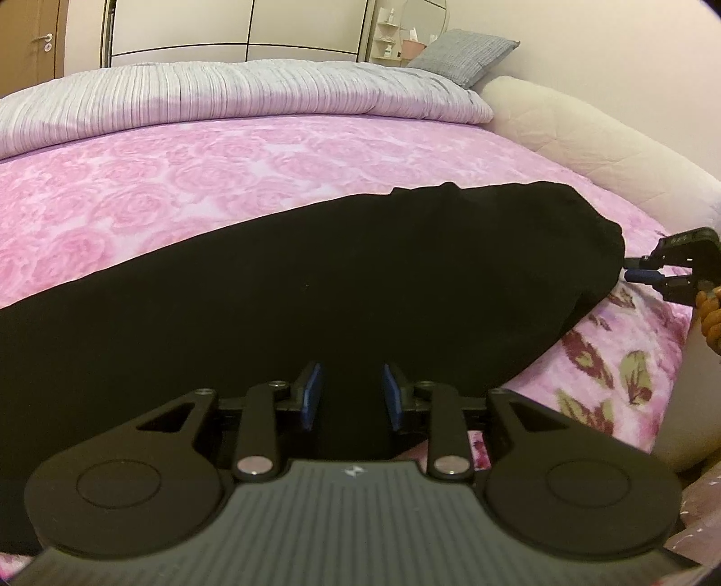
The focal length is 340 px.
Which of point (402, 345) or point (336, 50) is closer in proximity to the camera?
point (402, 345)

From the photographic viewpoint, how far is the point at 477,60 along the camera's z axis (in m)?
1.057

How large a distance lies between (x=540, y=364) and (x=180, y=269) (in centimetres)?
24.5

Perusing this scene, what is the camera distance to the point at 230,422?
93 millimetres

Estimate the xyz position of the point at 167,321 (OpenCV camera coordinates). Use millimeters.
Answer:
(-106, 19, 168)

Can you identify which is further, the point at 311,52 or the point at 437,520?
the point at 311,52

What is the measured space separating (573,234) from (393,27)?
198.0cm

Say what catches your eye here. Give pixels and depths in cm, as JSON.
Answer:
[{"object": "pink rose-patterned bed", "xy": [180, 180], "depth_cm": 37.7}, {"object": "black garment", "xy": [360, 280], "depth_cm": 21.9}, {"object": "grey ribbed duvet", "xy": [270, 99], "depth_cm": 71.3}]

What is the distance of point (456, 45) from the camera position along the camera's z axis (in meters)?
1.113

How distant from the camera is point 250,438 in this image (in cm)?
7.0

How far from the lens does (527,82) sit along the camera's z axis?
1036mm

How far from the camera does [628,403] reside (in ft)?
0.585

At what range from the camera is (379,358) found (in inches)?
6.96

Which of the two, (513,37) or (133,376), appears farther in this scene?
(513,37)

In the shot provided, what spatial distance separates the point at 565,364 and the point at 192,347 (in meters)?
0.240

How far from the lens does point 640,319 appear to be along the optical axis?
0.879 feet

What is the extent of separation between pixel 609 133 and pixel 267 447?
1261mm

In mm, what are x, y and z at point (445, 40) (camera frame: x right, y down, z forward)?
(398, -1097, 1159)
